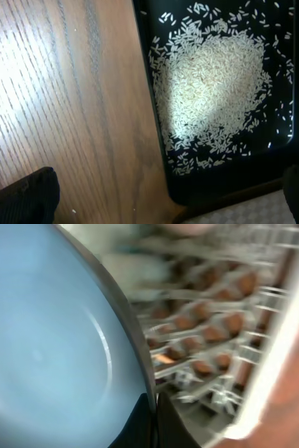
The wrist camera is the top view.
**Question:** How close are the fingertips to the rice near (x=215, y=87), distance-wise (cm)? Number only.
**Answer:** 17.9

